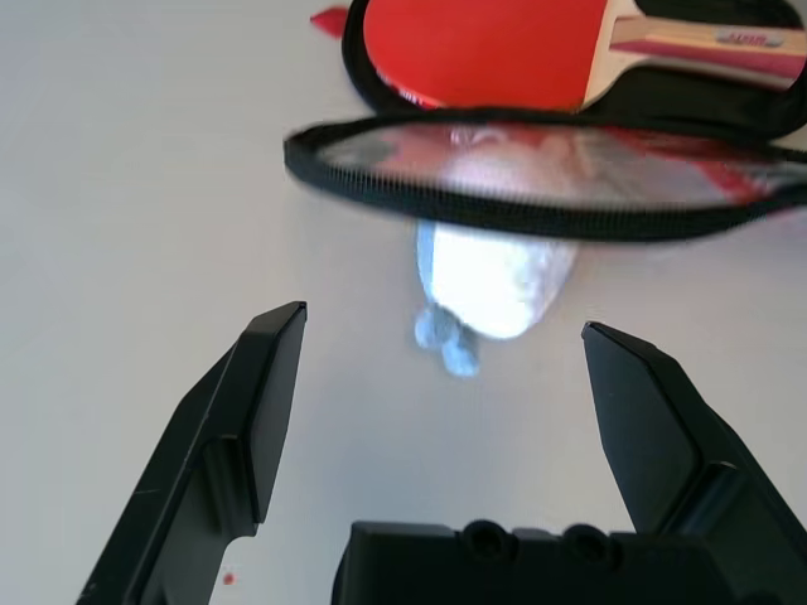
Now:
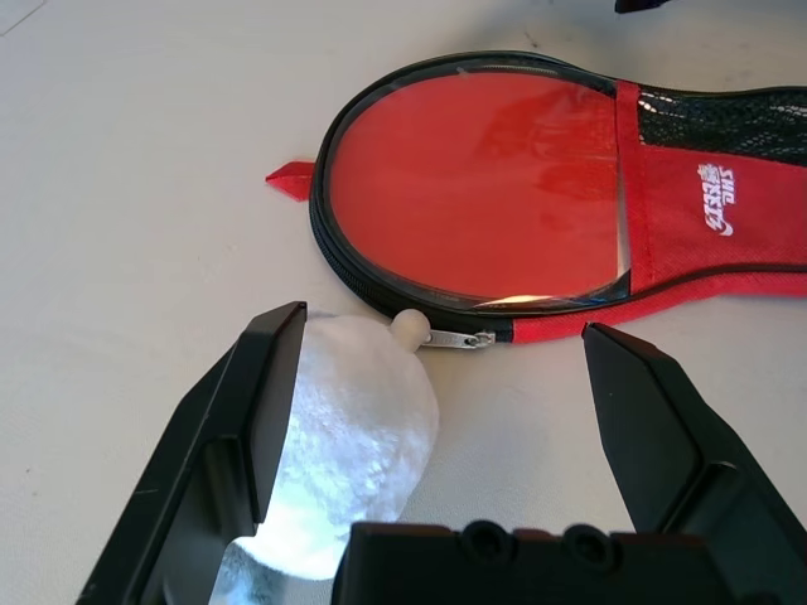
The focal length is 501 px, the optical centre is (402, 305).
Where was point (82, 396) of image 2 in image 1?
[144, 171]
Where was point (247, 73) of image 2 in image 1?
out of view
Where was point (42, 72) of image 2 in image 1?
out of view
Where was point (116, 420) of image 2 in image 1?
[170, 188]
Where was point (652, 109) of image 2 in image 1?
out of view
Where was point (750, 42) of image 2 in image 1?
out of view
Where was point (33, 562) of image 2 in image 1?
[113, 276]
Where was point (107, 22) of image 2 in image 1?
out of view
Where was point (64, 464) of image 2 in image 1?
[132, 216]
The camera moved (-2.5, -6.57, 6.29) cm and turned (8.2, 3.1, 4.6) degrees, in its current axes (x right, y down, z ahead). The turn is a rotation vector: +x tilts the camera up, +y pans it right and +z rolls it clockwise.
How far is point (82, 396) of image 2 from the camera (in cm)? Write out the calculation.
Same point in image 1: (144, 171)
Lens distortion: small
Corrected for the turn = (144, 171) rotated by (-8.2, -3.1, -4.6) degrees = (108, 265)
Disparity in y = 265 - 396 = -131 px
Pixels from centre = 265 - 305 = -40 px
Depth = (focal length × move down - pixels from centre × move ahead) / disparity = (501 × (-6.57) - (-40) × 6.29) / (-131) = (-3291.57 - (-251.6)) / (-131) = -3039.97 / (-131) = 23.2 cm
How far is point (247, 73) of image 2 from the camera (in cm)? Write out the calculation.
Same point in image 1: out of view, so can't triangulate
Estimated depth ≈ 31.6 cm
